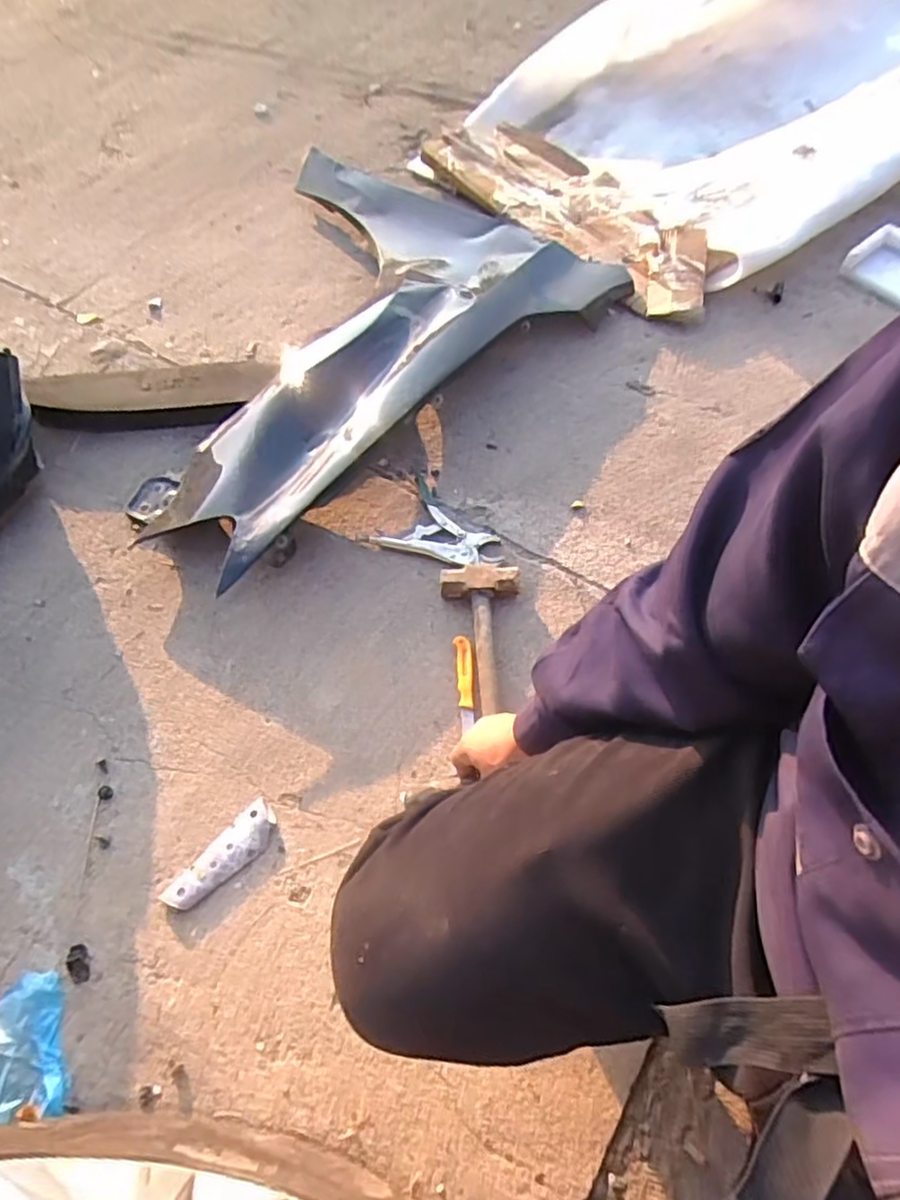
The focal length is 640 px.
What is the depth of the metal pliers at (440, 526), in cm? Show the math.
Opposite edges: (416, 478), (499, 544)
Actual size parallel to the image plane ≈ 15.9 cm
Size in pixels = √((499 - 416)² + (544 - 478)²) = 106 px
Distance = focal length × actual size / size in pixels = 640 × 15.9 / 106 = 96.0 cm
